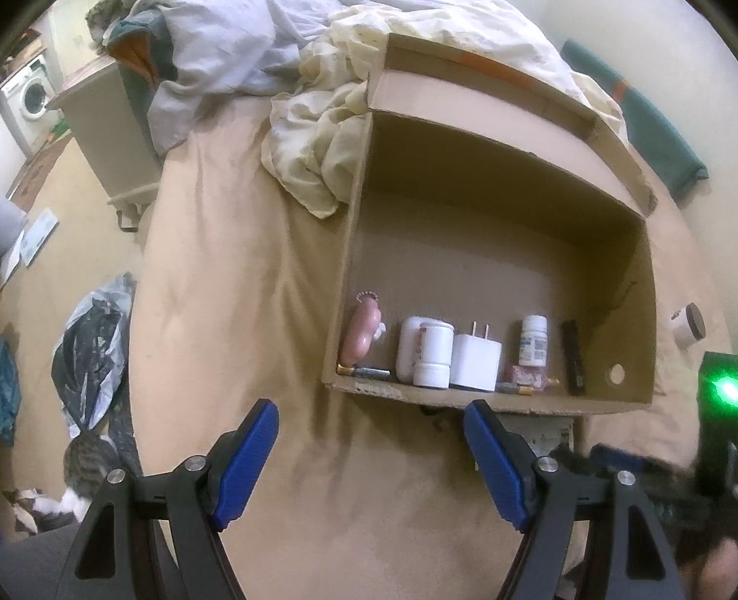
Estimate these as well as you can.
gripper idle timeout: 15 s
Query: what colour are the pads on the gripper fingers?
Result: The gripper pads are blue.
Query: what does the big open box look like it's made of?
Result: It looks like it's made of cardboard.
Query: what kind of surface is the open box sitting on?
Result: a bed with a peach-beige sheet
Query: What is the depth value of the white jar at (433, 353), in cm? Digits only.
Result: 20.8
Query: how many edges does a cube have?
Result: A cube has 12 edges.
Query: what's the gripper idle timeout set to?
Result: 15 s
